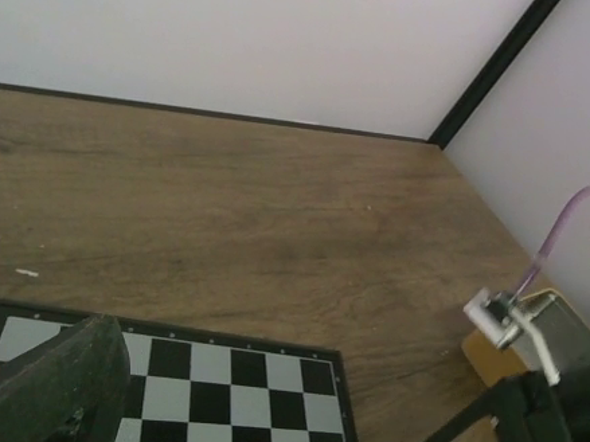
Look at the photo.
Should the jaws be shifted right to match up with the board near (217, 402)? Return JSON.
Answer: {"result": false}
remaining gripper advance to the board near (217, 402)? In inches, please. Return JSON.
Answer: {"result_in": 8.0}
